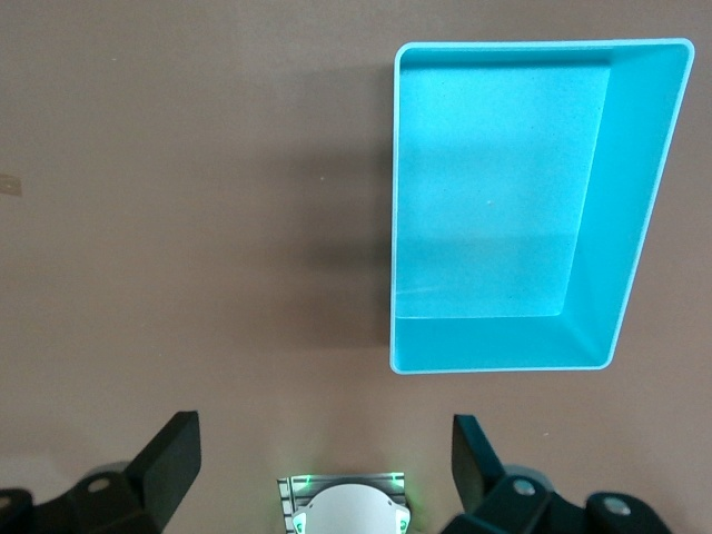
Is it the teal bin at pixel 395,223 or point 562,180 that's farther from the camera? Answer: point 562,180
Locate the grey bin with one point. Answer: I can't answer that: there isn't a grey bin in the photo.
